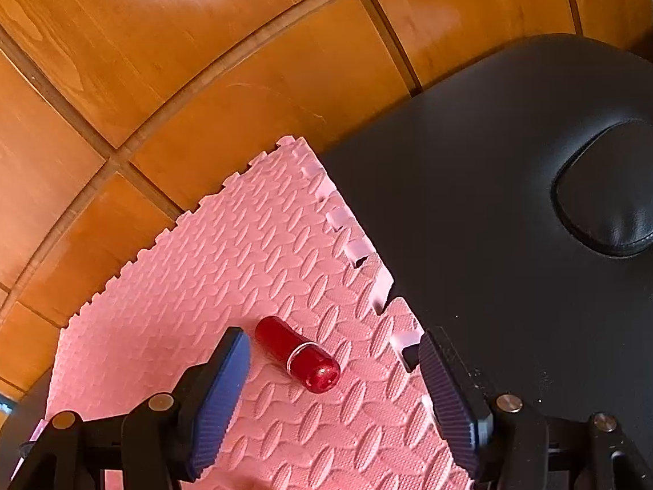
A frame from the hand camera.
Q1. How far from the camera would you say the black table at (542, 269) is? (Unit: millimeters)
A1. 208mm

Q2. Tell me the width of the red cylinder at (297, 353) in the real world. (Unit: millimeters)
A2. 26mm

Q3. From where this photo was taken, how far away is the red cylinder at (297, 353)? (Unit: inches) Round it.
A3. 8in

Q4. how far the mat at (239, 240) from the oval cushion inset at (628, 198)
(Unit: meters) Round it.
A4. 0.36m

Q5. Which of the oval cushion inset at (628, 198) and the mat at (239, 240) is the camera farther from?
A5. the mat

